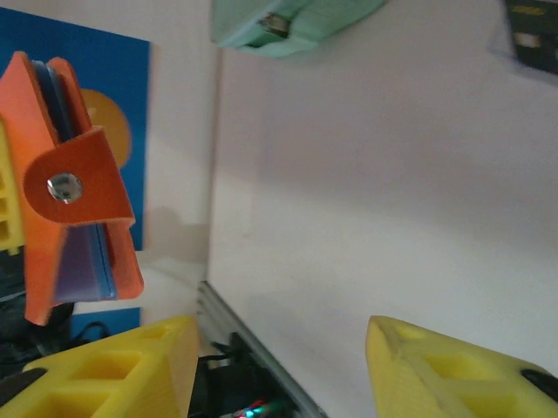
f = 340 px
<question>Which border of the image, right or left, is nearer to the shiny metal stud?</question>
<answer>left</answer>
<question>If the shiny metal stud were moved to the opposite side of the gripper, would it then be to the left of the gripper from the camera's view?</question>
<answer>no</answer>
